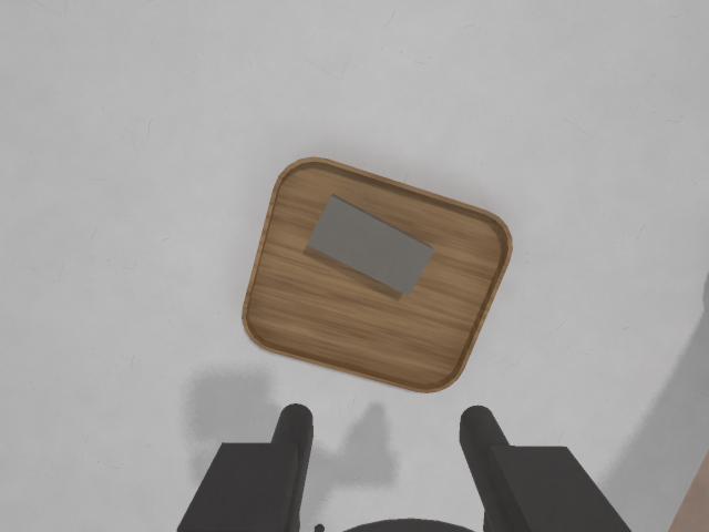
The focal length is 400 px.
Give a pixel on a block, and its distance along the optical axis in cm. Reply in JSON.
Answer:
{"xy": [370, 245], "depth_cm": 22.9}

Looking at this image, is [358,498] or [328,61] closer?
[328,61]

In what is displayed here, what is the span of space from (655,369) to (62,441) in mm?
416

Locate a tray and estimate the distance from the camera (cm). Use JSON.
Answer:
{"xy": [359, 308], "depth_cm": 25.5}

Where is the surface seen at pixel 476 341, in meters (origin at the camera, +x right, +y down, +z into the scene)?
(0.082, 0.051, 0.266)

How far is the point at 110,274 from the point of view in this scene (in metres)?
0.25

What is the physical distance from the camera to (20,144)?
230mm

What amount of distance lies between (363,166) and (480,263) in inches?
3.69

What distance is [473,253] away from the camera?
0.811ft

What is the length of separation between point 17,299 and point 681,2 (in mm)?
428

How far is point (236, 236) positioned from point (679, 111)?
0.891 ft

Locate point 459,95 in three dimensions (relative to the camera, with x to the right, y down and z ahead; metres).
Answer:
(0.060, -0.097, 0.227)

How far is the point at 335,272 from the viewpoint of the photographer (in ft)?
0.82

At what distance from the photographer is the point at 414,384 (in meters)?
0.27

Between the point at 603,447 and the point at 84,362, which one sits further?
the point at 603,447

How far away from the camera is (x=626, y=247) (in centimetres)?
25.1

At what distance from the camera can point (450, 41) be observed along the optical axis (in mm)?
220

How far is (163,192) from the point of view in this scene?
0.24 m

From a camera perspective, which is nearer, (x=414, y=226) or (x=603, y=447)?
(x=414, y=226)
